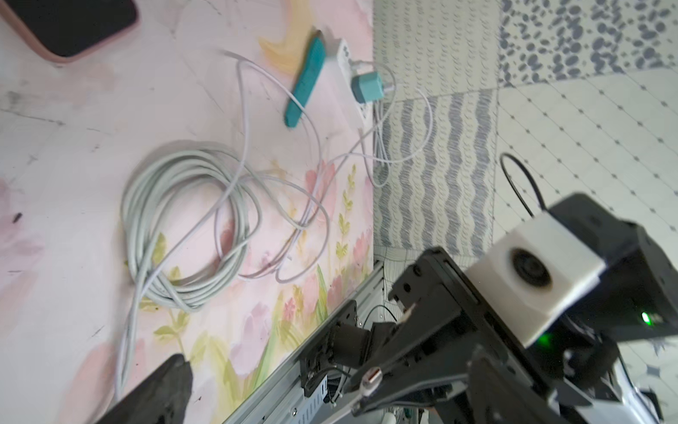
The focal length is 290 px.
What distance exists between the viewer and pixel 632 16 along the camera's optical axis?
49.4 cm

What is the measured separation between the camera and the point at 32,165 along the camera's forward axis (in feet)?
0.537

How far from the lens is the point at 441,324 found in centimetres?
18.2

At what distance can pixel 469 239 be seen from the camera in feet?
2.230

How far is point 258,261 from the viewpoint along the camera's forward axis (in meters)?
0.346

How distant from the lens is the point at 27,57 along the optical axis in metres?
0.158

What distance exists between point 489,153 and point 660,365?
47.5cm

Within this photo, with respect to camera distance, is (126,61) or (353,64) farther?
(353,64)

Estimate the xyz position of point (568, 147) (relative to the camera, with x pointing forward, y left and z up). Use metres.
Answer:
(0.566, -0.436, 0.116)

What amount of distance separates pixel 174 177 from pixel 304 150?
0.679 feet

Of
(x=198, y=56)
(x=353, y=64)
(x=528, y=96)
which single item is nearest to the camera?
(x=198, y=56)

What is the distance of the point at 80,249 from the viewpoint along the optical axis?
7.41 inches

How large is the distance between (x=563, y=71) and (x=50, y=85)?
2.378 feet

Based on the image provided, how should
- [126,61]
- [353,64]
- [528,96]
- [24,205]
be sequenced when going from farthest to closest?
[528,96] → [353,64] → [126,61] → [24,205]

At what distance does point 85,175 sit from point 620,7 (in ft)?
2.548

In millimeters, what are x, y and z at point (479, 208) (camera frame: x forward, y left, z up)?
(658, -313, 9)

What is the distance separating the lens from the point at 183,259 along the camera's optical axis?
10.05 inches

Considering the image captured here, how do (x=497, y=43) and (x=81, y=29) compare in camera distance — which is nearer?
(x=81, y=29)

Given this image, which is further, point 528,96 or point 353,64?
point 528,96

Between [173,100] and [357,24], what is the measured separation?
0.447 meters

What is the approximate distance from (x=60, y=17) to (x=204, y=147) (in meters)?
0.122

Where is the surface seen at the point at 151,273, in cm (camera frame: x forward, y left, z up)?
(22.5, 14.9, -4.6)

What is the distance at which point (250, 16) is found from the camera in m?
0.310
